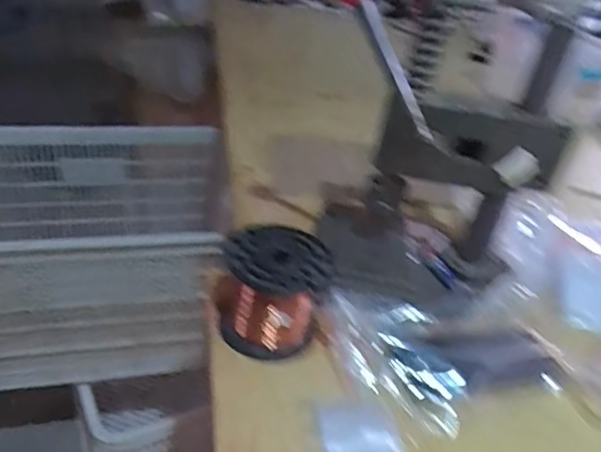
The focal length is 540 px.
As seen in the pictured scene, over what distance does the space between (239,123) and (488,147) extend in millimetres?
506

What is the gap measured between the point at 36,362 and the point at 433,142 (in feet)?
2.347

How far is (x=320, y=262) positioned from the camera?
48.9 centimetres

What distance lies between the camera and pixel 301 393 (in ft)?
1.539

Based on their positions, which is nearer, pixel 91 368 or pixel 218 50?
pixel 91 368

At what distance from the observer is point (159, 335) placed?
2.983 ft

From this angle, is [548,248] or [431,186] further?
[431,186]

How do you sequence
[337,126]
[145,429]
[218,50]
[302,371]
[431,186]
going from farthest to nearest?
[218,50]
[337,126]
[145,429]
[431,186]
[302,371]

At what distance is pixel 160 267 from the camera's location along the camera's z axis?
826mm

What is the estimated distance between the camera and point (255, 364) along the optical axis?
494mm

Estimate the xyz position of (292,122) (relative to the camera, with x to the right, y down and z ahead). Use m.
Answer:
(-0.016, -0.197, 1.040)

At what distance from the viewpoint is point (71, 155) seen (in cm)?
107.7

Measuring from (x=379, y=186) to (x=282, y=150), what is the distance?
1.251 ft

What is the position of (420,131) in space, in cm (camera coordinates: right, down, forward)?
(10.9, -8.6, 50.7)

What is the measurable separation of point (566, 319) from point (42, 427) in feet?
3.592

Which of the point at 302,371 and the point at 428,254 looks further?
the point at 428,254

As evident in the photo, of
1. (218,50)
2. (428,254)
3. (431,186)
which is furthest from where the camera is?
(218,50)

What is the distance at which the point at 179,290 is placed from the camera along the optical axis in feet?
2.848

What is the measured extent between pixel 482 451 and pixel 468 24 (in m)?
1.746

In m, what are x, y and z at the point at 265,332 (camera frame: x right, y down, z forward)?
(-0.033, 0.100, 0.507)

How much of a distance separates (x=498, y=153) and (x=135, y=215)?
35.00 inches

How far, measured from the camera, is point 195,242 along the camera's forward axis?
2.686 feet

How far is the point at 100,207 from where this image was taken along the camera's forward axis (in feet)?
3.877
